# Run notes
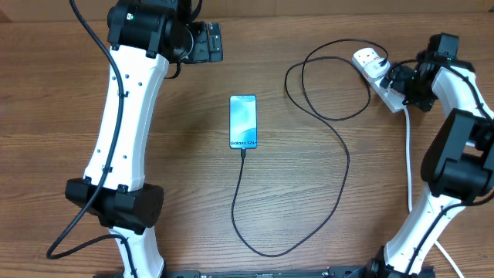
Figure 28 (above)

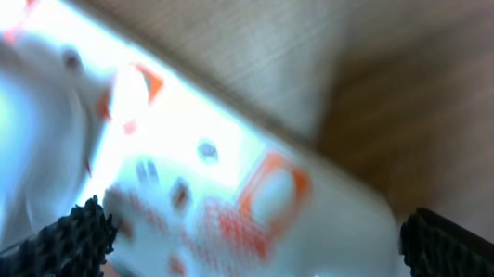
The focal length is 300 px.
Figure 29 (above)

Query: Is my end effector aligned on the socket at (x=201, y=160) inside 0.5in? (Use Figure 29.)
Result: no
